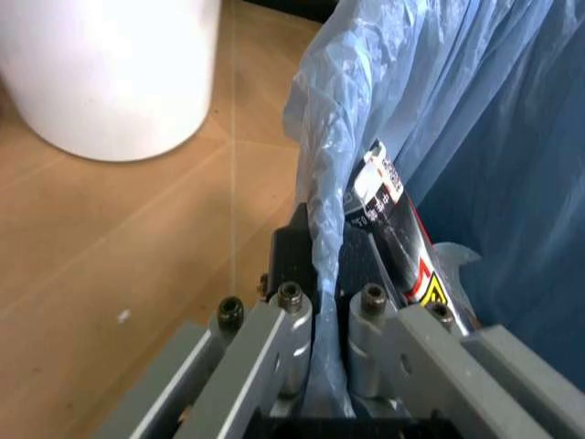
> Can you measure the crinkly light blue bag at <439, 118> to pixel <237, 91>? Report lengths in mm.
approximately 537 millimeters
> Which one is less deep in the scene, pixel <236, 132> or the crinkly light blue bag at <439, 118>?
the crinkly light blue bag at <439, 118>
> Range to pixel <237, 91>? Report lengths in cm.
approximately 64.1 centimeters
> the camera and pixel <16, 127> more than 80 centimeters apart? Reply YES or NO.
NO
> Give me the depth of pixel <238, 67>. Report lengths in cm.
approximately 67.7 centimeters
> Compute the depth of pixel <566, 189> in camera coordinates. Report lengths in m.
approximately 0.151 meters
